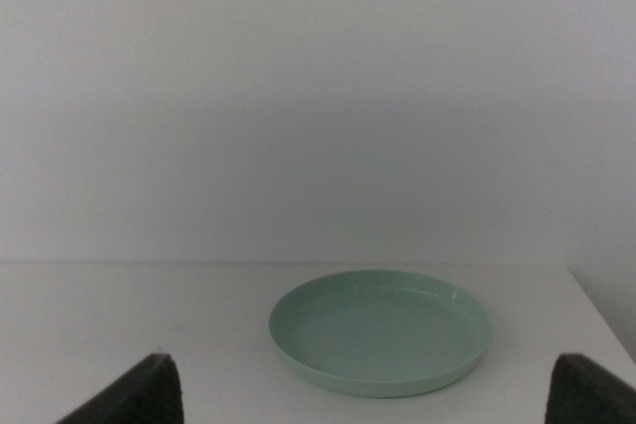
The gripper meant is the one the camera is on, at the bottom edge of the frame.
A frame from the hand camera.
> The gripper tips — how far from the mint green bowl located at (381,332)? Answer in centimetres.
approximately 40.5 cm
